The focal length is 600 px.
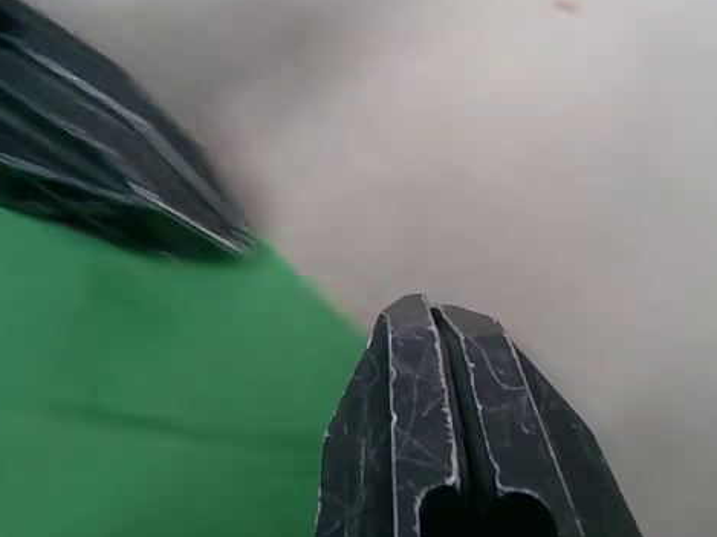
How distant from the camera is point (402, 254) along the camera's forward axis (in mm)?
111

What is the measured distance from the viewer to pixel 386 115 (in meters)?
0.128

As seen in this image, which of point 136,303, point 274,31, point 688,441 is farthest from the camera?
point 274,31

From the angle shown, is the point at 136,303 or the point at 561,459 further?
the point at 136,303

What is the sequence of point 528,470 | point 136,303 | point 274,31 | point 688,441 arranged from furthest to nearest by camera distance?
1. point 274,31
2. point 136,303
3. point 688,441
4. point 528,470

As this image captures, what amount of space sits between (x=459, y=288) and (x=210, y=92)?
7.5 centimetres

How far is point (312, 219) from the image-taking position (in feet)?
0.385

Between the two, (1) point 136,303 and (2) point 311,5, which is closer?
(1) point 136,303

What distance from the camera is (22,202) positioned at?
108 mm

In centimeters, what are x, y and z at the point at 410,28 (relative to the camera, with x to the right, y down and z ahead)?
(1.3, -5.8, 14.2)

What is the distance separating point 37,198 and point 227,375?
47mm

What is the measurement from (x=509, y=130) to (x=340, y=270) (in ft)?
0.153

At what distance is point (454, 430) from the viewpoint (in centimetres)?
6.4

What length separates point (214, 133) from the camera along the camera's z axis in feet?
0.429

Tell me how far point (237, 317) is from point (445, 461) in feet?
0.176

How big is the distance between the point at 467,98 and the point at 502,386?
0.255 ft

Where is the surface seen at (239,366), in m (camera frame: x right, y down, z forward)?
(-0.019, 0.016, 0.099)

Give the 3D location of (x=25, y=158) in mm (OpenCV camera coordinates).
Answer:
(-54, -18, 99)

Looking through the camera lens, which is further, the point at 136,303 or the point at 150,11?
the point at 150,11

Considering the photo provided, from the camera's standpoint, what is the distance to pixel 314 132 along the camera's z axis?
12.8 centimetres

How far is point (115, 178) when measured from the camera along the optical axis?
4.00 inches

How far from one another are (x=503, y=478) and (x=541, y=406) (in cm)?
1.2

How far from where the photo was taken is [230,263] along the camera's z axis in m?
0.114
